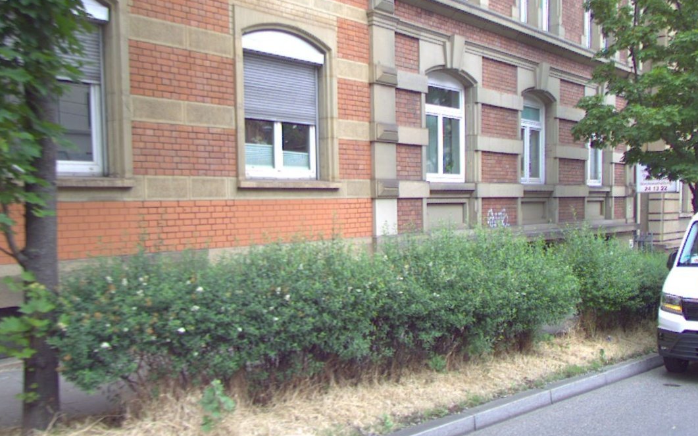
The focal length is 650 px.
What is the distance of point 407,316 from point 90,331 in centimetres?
315

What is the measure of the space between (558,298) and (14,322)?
21.4ft

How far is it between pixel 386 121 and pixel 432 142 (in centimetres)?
262

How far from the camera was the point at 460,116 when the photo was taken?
44.7 ft

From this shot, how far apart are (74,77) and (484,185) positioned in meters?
10.9

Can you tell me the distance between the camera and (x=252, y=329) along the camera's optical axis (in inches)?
182

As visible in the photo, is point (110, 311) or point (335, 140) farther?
point (335, 140)

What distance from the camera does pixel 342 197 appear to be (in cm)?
1049

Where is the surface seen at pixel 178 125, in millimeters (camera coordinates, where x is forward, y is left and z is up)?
(8114, 2151, 1121)

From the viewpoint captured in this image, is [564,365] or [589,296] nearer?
[564,365]

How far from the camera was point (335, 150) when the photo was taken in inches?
408

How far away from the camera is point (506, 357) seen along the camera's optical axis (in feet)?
26.1

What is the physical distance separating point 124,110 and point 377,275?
3.75 meters

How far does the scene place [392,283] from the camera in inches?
234

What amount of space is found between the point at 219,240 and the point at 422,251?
10.0 feet

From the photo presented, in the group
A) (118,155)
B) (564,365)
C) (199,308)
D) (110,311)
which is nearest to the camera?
(110,311)

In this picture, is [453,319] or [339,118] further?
[339,118]

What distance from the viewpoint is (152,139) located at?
7809 mm

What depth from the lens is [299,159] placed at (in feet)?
33.4

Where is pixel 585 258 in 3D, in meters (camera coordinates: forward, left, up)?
(10.19, -3.49, -0.59)

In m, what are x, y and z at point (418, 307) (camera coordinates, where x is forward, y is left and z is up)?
(6.13, -0.64, -0.80)

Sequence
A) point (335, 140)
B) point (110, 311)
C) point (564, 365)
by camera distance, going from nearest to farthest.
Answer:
1. point (110, 311)
2. point (564, 365)
3. point (335, 140)

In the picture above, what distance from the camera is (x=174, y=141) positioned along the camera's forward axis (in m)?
8.05
